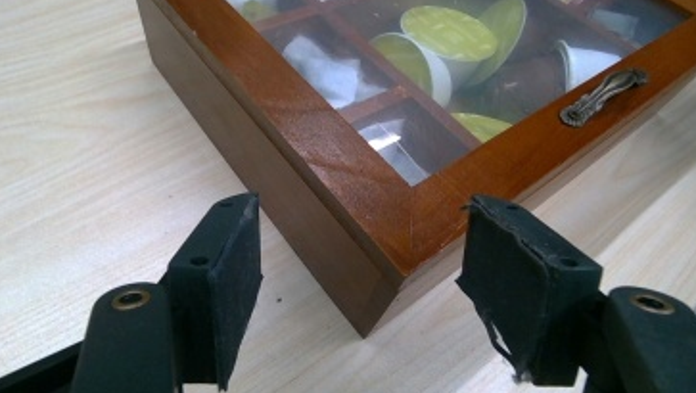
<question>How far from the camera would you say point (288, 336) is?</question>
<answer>Looks like 160 mm.</answer>
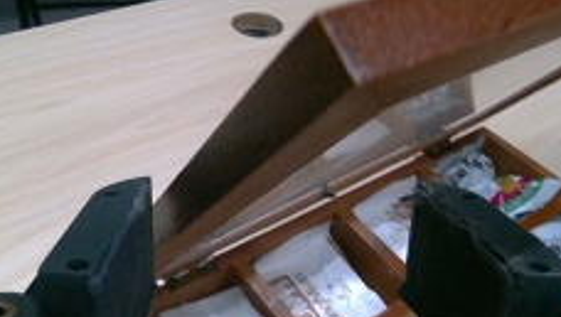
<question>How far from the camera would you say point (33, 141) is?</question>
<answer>Looks like 356 mm.</answer>
